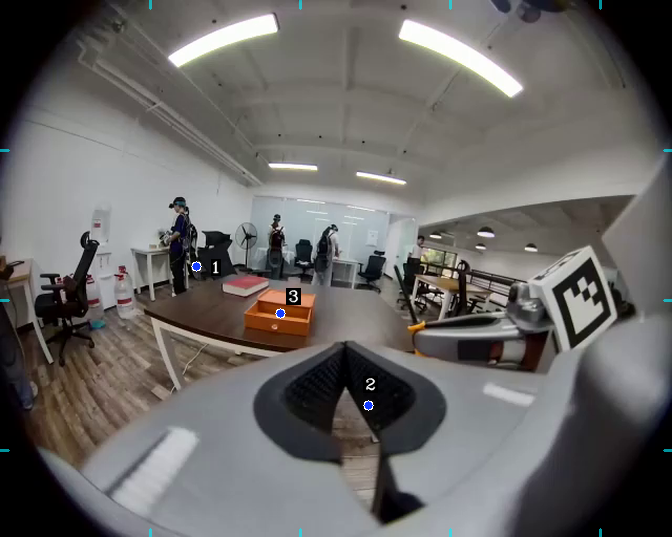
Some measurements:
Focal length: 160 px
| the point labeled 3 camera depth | 63 centimetres |
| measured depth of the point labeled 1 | 243 centimetres |
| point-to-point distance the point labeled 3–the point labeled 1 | 305 centimetres |
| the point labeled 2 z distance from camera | 8 centimetres |
